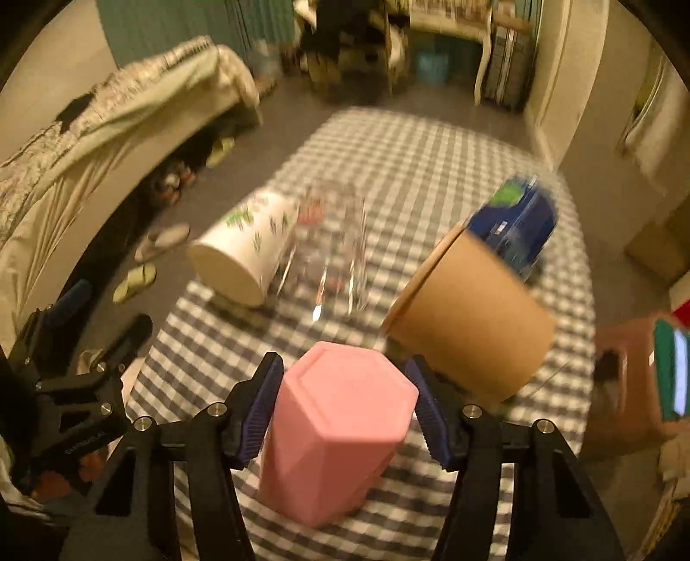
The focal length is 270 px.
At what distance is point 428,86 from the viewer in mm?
1614

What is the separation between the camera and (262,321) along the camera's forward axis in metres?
0.194

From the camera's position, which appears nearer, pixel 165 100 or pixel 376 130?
pixel 376 130

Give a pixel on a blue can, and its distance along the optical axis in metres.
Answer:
[513, 229], 0.147 metres

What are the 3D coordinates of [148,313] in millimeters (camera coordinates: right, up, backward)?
(-713, -85, -778)

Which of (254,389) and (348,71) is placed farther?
(348,71)

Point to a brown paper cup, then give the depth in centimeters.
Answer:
[470,319], 11.5 centimeters

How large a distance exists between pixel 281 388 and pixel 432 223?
0.648ft

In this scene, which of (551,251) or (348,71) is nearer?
(551,251)

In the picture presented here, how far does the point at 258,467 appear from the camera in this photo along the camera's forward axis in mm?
140

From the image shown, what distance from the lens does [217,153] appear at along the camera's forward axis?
1196 millimetres

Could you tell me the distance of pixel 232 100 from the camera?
1.066 metres

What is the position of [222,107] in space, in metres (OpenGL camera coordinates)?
(-0.635, 0.954, -1.034)

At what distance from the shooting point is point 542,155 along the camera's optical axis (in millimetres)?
1009

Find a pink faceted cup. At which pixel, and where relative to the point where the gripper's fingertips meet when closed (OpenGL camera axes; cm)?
(341, 432), offset (-0.2, -0.9, 5.2)

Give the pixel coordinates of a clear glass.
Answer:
(332,255)

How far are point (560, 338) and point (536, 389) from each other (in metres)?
0.053

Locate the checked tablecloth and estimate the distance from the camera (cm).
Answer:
[207, 345], 18.6 cm

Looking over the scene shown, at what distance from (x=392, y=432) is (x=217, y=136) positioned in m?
1.731

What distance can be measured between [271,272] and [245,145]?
4.654 ft

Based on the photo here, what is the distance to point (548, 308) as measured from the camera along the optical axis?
17.9 centimetres

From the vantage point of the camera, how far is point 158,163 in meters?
0.869

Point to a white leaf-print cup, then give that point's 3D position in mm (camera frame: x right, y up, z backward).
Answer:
[242, 255], at (-65, 22, -159)
